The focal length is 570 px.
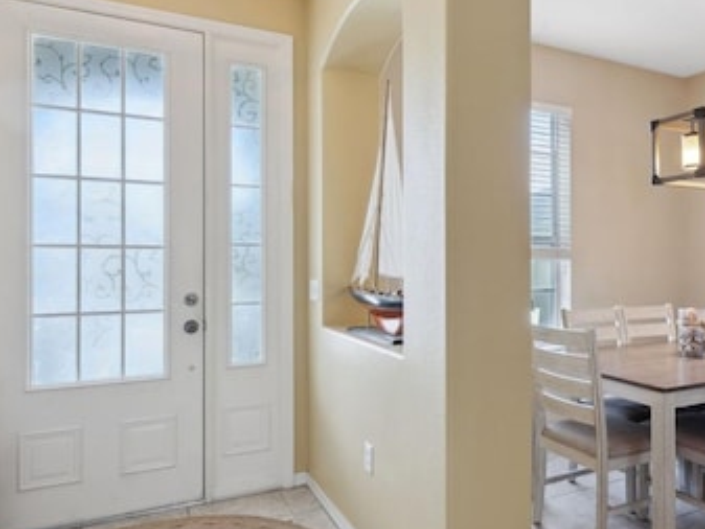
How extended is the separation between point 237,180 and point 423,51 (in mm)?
1544

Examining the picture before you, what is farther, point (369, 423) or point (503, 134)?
point (369, 423)

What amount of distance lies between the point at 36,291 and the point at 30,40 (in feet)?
3.79

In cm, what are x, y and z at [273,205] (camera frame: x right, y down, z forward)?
(-41, -32, 320)

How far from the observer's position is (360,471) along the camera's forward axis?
2.48m

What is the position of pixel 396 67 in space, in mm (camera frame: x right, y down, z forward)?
(273, -1136, 3274)

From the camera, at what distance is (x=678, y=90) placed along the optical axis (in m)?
4.55

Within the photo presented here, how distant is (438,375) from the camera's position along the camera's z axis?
178cm

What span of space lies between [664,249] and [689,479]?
224cm

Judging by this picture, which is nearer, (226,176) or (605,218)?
(226,176)

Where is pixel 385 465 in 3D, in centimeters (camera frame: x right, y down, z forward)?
(14, 78, 221)

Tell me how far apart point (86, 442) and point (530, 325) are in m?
2.22

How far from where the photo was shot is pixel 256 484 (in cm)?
319

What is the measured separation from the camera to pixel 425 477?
6.15ft

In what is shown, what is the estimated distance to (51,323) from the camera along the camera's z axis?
2.87 meters

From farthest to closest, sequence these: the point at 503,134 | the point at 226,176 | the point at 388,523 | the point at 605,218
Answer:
the point at 605,218 > the point at 226,176 > the point at 388,523 > the point at 503,134

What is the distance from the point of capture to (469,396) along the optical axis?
175cm

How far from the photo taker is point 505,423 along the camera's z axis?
1.79 meters

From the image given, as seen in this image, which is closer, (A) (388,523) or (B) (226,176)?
(A) (388,523)

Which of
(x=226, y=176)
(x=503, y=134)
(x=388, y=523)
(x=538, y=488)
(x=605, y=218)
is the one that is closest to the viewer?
(x=503, y=134)

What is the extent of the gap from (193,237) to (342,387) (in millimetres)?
1096

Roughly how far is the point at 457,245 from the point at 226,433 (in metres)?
1.96

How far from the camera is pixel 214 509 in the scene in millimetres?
3024
